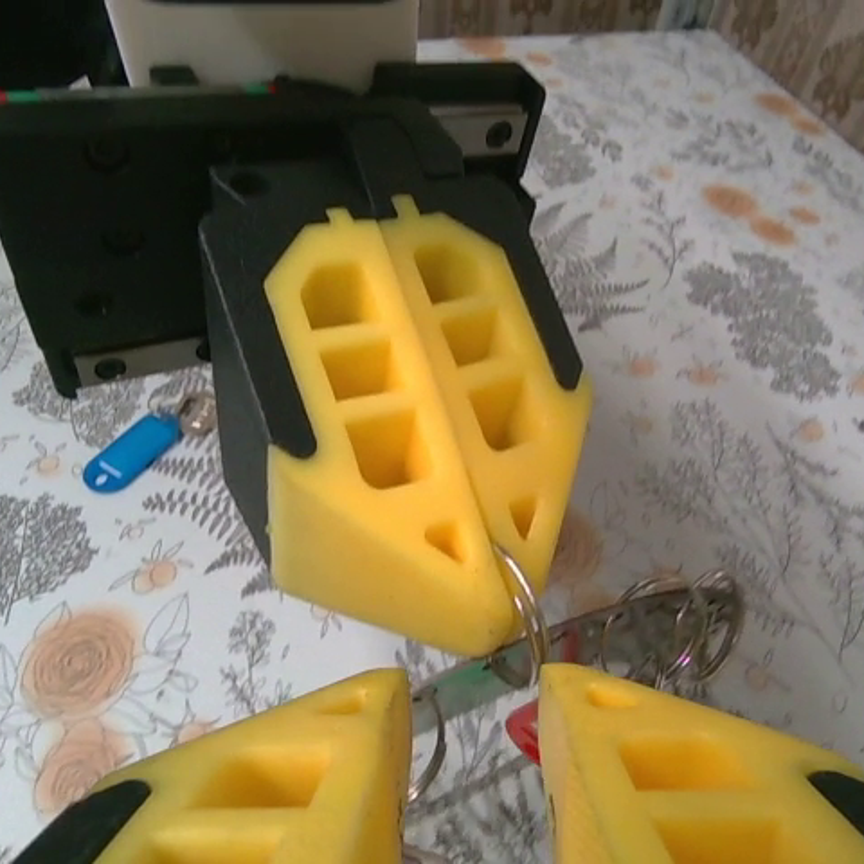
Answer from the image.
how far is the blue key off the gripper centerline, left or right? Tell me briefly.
From here, 14.2 cm left.
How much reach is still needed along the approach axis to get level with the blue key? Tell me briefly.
The blue key: 22.3 cm.
